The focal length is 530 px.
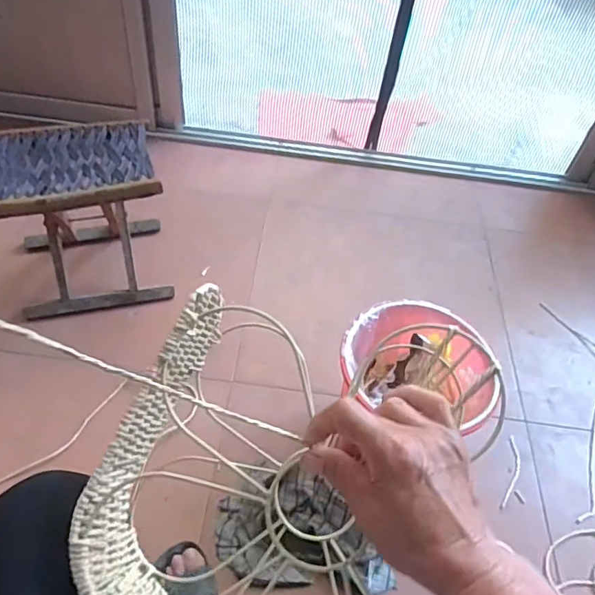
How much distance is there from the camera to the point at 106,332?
1140 mm

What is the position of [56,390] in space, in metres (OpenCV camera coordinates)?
(-0.464, 0.179, 1.005)

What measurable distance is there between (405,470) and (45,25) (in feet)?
5.057

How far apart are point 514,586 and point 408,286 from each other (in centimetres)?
95.6

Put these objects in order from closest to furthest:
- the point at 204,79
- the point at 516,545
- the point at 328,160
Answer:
the point at 516,545 < the point at 328,160 < the point at 204,79

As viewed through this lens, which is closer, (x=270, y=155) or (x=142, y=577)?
(x=142, y=577)

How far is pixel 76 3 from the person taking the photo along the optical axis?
4.385ft

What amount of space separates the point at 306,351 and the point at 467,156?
1.217 meters

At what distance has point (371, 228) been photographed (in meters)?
1.376

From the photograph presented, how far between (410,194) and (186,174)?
2.050 feet

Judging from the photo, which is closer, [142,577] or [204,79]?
[142,577]

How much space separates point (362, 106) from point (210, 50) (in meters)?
0.572

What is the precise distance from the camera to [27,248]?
4.018 feet

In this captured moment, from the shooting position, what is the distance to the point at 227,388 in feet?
3.444

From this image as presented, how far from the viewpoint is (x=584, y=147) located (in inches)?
59.06

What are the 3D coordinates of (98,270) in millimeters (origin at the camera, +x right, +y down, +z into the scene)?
(-440, -59, 1157)

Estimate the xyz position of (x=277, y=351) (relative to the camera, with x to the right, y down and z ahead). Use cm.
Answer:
(-4.4, 11.7, 114.2)

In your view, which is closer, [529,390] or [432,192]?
[529,390]

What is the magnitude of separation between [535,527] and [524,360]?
0.354 m

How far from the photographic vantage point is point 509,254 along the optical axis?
4.470 feet

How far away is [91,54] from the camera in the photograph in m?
1.424

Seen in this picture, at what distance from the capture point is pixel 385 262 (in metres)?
1.294

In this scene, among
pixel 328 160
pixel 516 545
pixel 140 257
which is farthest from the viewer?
pixel 328 160
